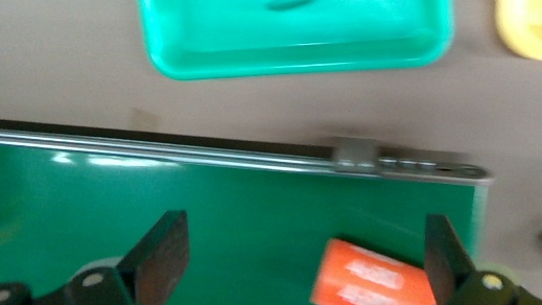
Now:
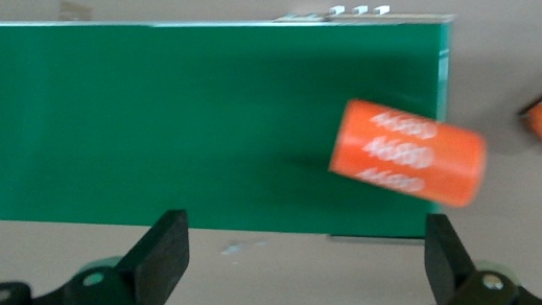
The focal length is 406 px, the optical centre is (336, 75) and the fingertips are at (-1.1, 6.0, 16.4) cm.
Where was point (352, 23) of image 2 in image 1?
[399, 180]
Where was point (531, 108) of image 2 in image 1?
out of view
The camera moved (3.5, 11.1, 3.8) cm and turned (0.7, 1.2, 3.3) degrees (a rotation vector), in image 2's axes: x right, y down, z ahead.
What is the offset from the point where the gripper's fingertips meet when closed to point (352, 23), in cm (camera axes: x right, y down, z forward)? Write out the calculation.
Match in image 1: (399, 180)
Lens distortion: small
Without the rotation = (399, 180) rotated by (-0.7, -1.2, -3.3) degrees = (397, 181)
Disparity in y = 181 - 23 = 158 px
Pixels from centre = 181 - 75 = 106 px
Depth = (focal length * move down - pixels from centre * move ahead) / disparity = (406 * 11.1 - 106 * 3.8) / 158 = (4506.6 - 402.8) / 158 = 4103.8 / 158 = 26.0 cm
Right of the camera = (x - centre x) * depth / focal length = (352 - 336) * 26.0 / 406 = 1.0 cm
Down from the camera = (y - centre y) * depth / focal length = (23 - 75) * 26.0 / 406 = -3.3 cm
Offset = (right, down, depth) - fingertips = (1.0, -3.3, 26.0) - (-1.1, 6.0, 16.4) = (2.1, -9.3, 9.6) cm
If I closed now, would that point be between the fingertips? no
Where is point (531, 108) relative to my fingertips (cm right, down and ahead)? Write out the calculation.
Match in image 1: out of view, so can't triangulate
Depth ~ 32.7 cm
Right of the camera = (x - centre x) * depth / focal length = (531 - 336) * 32.7 / 406 = 15.7 cm
Down from the camera = (y - centre y) * depth / focal length = (108 - 75) * 32.7 / 406 = 2.7 cm
Offset = (right, down, depth) - fingertips = (15.7, 2.7, 32.7) - (-1.1, 6.0, 16.4) = (16.8, -3.3, 16.3) cm
If I closed now, would that point be between the fingertips? no
